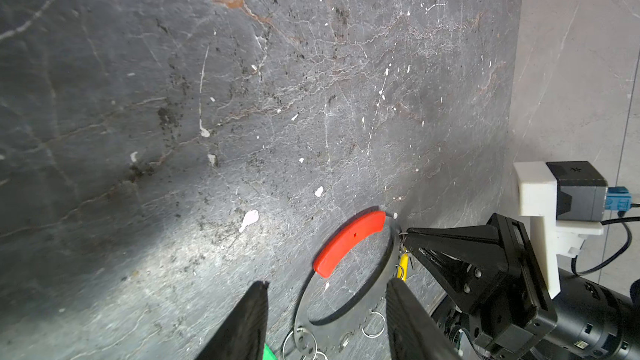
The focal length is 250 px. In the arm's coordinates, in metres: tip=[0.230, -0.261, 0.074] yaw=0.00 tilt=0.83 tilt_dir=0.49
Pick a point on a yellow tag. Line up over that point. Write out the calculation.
Yellow tag: at (404, 262)
Where the gripper would land: (244, 241)
Offset right in the picture: about 0.178 m
Offset up in the picture: about -0.080 m
Picture right, in the arm's axes = (cos(yaw), sin(yaw)) = (cos(0.00), sin(0.00)) = (1.000, 0.000)
Picture up, in the arm's axes = (-sin(yaw), cos(yaw)) = (0.000, 1.000)
Move = offset right * picture right + offset up * picture up = 0.178 * (1.000, 0.000) + (-0.080) * (0.000, 1.000) = (0.178, -0.080) m
New position = tip + move = (0.230, -0.261) + (0.178, -0.080) = (0.408, -0.341) m
Distance to move = sqrt(0.178^2 + (-0.080)^2) = 0.195 m
Lined up before moving (within 0.02 m)? 0.195 >= 0.02, so no
